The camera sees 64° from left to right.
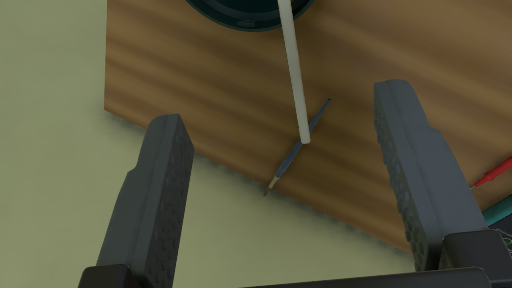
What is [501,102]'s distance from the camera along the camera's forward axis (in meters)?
0.401

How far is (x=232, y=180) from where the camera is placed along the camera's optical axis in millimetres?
632

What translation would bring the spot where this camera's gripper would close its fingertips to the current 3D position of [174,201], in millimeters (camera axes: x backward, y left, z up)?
(16, 29, -24)

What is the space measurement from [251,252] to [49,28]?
0.501m

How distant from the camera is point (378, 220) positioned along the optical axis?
599 millimetres

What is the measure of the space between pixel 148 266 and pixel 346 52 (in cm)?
36.3

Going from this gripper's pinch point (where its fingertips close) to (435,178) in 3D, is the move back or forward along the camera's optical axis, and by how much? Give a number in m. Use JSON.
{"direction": "back", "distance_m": 0.040}

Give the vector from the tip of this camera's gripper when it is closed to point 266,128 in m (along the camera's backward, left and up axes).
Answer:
(-0.402, -0.007, 0.012)

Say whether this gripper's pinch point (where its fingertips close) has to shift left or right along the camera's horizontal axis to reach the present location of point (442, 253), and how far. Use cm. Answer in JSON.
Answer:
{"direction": "right", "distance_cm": 3.0}

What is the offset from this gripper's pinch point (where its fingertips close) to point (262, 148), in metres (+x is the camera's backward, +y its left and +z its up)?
(-0.433, -0.002, -0.014)

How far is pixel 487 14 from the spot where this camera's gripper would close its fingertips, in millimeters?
304

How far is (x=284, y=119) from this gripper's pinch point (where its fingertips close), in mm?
382

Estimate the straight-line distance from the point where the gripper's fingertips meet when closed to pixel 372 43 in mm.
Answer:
302

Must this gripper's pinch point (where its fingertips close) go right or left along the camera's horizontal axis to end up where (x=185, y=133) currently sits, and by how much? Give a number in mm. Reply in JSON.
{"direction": "left", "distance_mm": 29}

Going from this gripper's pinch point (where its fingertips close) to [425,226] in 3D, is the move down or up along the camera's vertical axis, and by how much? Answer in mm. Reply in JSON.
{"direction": "down", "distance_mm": 25}

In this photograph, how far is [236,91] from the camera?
0.501 meters

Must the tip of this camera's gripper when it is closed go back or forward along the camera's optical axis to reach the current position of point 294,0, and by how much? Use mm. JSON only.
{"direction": "forward", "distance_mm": 145}

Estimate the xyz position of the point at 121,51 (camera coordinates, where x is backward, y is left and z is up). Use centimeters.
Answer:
(-51.3, 16.8, 11.6)

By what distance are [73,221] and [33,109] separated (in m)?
0.189

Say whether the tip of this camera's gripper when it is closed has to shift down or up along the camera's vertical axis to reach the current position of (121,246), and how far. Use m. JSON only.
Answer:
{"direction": "down", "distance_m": 0.032}
